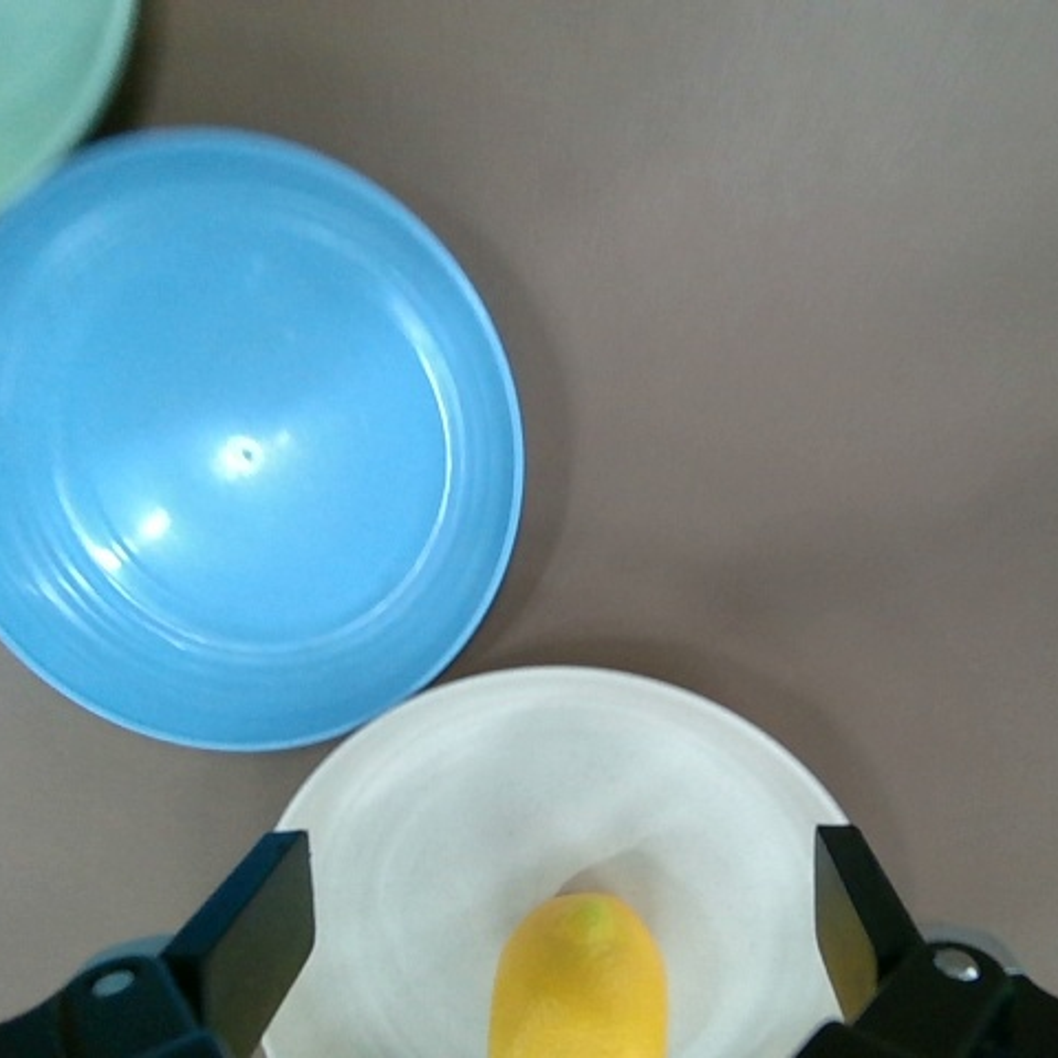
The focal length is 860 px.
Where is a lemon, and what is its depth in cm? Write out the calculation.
Position in the image: (583, 984)
Edge pixels: (497, 975), (666, 975)
Size in the image = 666 - 497 = 169 px
Real size: about 5.2 cm
Distance from the camera = focal length * real size / size in the image = 860 * 5.2 / 169 = 26.5 cm
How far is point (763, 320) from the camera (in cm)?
27.9
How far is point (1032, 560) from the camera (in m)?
0.288
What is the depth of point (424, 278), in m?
0.264
